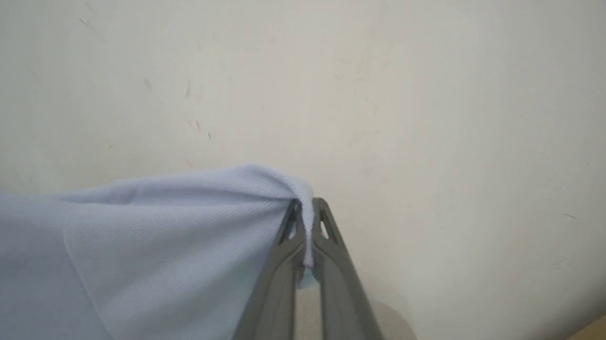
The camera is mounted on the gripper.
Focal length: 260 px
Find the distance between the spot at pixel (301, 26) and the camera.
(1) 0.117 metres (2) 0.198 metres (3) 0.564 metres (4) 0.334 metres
4
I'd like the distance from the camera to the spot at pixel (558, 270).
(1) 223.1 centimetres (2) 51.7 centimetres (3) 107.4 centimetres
2
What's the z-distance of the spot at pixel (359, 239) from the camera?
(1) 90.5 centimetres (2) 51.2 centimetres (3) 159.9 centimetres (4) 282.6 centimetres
2
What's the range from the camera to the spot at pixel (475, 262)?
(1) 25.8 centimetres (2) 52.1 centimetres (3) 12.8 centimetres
2
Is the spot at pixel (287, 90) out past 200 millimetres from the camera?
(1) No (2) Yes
2
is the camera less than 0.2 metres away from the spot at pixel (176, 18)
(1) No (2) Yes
1
